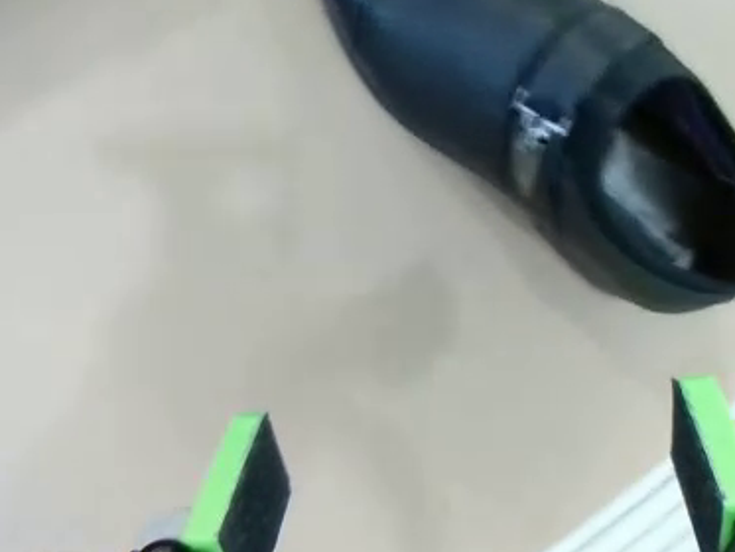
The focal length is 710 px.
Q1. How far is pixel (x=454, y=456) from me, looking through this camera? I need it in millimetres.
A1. ~341 mm

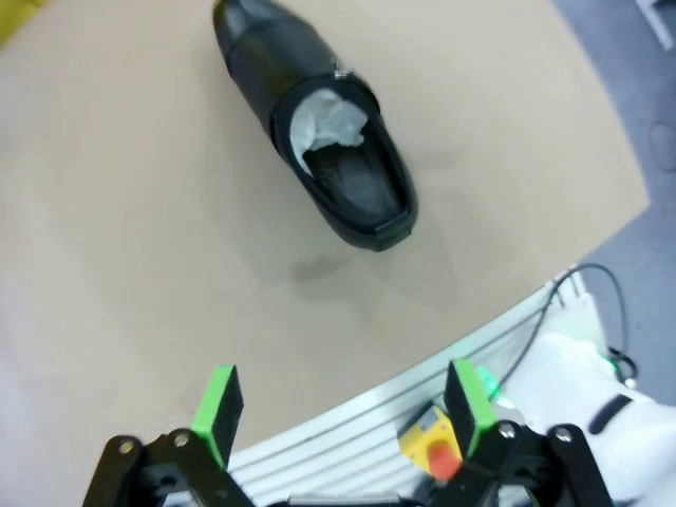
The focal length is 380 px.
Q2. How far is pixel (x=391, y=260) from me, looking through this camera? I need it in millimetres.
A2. ~342 mm

